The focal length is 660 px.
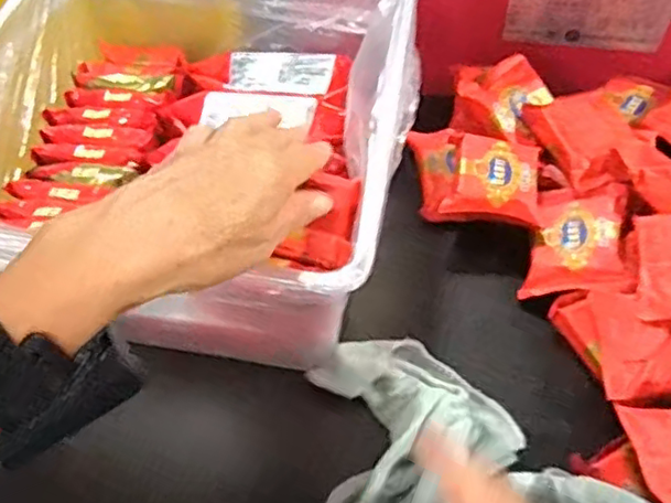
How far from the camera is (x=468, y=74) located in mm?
586

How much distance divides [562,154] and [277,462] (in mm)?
306

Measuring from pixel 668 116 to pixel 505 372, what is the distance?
247mm

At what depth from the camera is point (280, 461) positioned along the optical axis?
18.37 inches

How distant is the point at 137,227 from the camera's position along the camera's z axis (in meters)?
0.251

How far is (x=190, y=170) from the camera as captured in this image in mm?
282

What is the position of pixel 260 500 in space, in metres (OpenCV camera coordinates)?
(-0.053, 0.172, 0.458)

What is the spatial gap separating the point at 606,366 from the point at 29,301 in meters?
0.331

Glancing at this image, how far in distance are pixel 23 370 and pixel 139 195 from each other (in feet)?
0.260

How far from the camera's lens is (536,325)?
18.45 inches

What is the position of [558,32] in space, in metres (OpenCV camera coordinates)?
(0.189, -0.188, 0.580)

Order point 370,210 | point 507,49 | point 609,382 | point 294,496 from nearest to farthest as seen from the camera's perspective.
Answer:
point 370,210 < point 609,382 < point 294,496 < point 507,49

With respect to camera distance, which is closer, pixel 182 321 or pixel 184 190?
pixel 184 190

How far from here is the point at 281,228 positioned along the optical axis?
312mm

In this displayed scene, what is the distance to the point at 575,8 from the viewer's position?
1.836 ft

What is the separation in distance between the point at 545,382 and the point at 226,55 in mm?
359

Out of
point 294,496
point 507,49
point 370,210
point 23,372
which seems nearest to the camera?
point 23,372

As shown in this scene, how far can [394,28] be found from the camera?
432 mm

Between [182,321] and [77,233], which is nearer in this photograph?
[77,233]

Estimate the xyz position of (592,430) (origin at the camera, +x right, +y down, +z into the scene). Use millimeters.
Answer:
(157, 110, 427)

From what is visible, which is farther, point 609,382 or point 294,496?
point 294,496

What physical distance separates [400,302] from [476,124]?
16.4 cm

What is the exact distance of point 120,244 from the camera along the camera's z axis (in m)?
0.245
